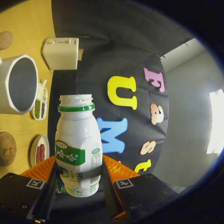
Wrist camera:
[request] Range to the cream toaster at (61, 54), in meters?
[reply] Close to 0.311 m.
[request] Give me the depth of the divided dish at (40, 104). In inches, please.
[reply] Depth: 11.9 in.
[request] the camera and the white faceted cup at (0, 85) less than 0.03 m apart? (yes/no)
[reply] No.
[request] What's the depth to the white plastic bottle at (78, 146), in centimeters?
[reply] 8.1 cm from the camera.
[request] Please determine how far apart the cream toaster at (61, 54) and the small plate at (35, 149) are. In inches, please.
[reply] 16.5 in
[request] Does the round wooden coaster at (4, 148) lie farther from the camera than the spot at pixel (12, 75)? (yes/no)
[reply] Yes.
